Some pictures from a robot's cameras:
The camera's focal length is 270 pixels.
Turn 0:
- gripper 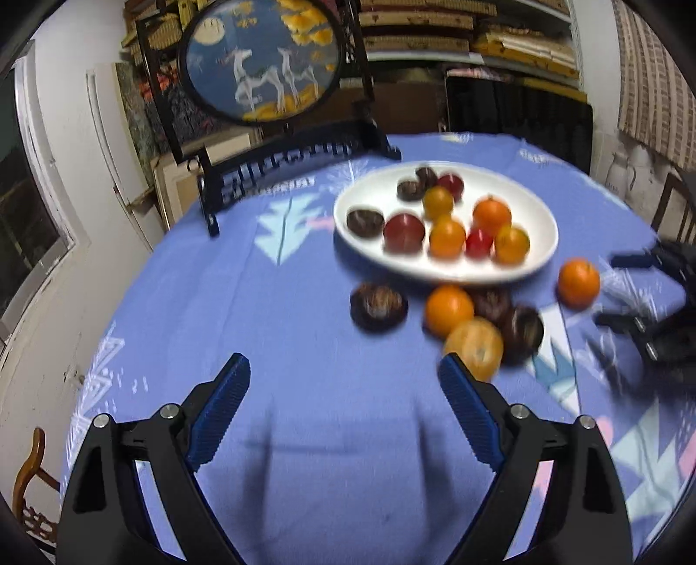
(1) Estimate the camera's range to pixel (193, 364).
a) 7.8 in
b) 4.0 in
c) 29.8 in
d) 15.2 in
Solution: a
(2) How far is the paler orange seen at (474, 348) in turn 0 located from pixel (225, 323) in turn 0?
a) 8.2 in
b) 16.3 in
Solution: a
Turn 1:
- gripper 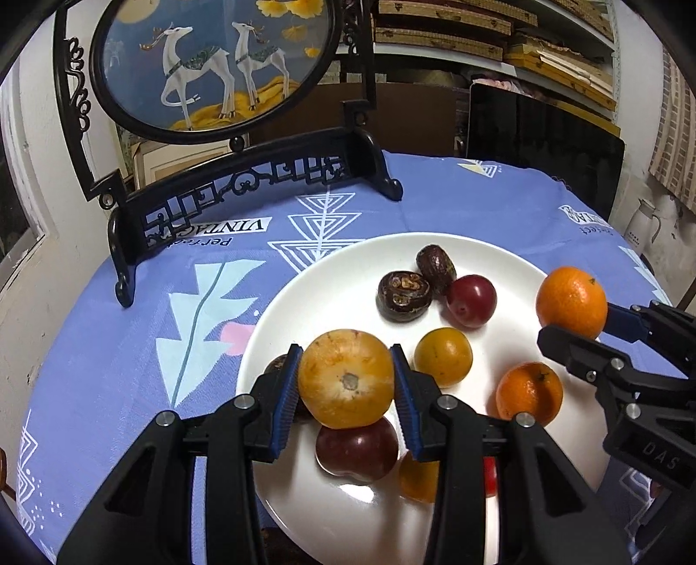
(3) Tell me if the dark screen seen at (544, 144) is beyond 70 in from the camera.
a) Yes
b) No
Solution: b
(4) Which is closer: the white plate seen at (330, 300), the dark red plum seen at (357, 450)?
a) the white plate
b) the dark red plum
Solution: b
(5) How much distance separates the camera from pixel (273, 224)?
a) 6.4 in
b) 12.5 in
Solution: b
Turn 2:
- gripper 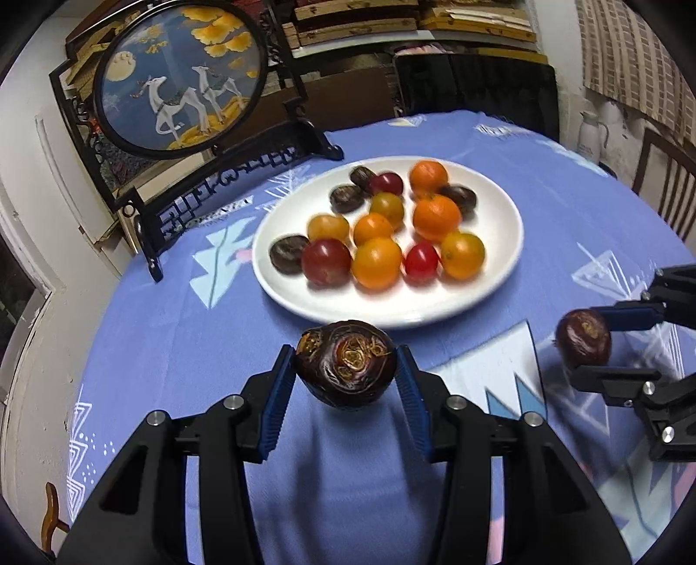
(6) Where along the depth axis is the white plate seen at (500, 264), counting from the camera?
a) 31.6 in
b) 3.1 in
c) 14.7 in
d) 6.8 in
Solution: d
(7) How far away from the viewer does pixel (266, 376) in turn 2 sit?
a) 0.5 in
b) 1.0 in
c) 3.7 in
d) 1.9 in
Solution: c
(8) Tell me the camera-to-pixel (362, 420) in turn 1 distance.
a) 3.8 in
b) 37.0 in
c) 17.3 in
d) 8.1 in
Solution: a
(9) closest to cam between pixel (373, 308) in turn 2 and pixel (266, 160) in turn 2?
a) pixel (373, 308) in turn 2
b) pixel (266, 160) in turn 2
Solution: a
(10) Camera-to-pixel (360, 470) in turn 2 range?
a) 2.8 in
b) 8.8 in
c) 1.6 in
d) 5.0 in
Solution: d
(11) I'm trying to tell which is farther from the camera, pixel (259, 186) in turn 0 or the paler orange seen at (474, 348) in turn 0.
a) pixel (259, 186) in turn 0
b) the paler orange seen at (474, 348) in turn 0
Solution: a
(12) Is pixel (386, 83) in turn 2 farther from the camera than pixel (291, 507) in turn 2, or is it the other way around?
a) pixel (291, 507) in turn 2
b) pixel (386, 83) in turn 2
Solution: b
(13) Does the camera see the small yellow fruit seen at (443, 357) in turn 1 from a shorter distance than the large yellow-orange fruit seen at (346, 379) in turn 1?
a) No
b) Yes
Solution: a
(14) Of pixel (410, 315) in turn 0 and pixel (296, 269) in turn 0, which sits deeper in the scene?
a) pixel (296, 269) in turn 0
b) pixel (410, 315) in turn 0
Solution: a
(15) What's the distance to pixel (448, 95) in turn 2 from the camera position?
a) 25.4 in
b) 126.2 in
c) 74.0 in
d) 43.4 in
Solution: c
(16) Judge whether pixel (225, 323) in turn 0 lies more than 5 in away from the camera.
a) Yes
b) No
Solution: a
